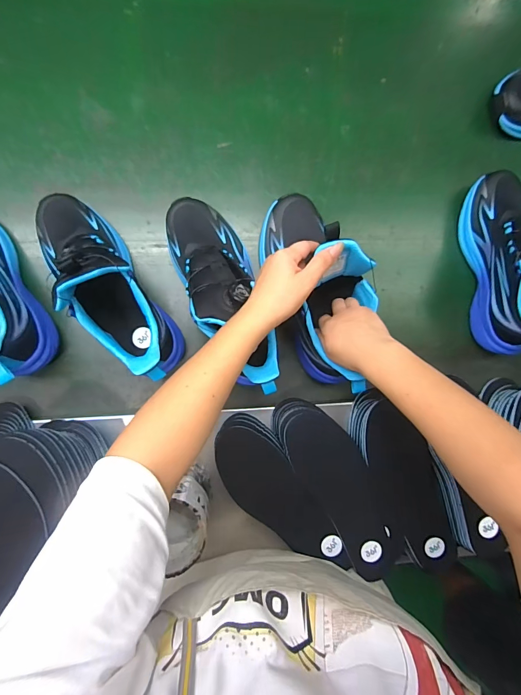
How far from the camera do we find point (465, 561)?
465 mm

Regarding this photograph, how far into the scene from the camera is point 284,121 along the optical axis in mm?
509

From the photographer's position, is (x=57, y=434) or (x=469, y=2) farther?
(x=469, y=2)

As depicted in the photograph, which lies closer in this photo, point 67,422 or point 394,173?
point 67,422

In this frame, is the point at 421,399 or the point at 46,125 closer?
the point at 421,399

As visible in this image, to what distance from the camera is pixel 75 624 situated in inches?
7.81

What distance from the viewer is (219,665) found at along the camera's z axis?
0.203m

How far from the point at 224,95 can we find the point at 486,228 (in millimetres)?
419

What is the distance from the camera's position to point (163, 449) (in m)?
0.273

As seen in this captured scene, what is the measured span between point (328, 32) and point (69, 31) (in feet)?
1.209

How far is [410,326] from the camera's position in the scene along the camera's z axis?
0.536 meters

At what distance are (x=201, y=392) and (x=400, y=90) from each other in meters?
0.555

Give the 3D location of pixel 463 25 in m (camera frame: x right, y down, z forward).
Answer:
(0.311, -0.492, 0.532)

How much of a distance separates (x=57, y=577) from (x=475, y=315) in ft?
1.901

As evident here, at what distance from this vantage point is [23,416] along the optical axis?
44.8 centimetres

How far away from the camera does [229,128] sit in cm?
50.4

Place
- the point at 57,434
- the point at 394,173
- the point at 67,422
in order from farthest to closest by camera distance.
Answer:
the point at 394,173 > the point at 67,422 > the point at 57,434

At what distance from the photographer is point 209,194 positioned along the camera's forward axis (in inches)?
19.57

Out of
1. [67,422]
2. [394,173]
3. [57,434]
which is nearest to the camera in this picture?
[57,434]

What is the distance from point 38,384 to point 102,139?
351 millimetres

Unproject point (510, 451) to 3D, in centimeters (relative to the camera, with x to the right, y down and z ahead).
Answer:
(18.5, 7.7, 25.8)

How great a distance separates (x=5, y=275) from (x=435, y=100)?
66.1cm

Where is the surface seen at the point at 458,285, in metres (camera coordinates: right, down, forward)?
(0.310, -0.096, 0.545)
